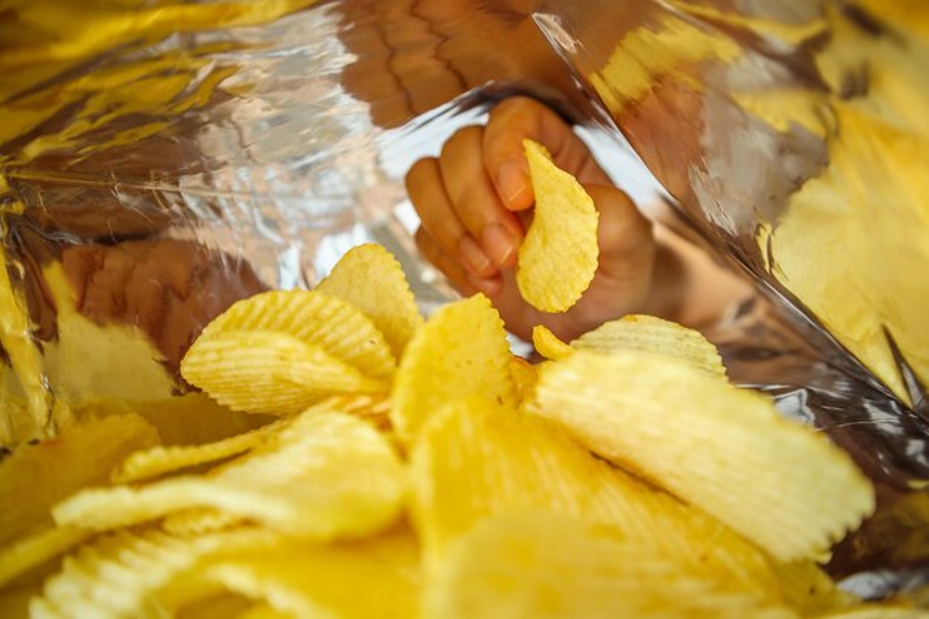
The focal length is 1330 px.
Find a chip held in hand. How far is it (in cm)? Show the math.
Position in the image: (557, 236)
Edge pixels: (542, 146), (558, 310)
Apparent span = √((558 − 542)² + (310 − 146)²) = 165 px
Real span ≈ 4.7 cm
Distance = focal length × real span ÷ apparent span = 1330 × 4.7 ÷ 165 = 37.9 cm
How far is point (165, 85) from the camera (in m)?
0.36
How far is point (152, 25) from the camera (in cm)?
34.5
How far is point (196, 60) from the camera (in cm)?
36.0
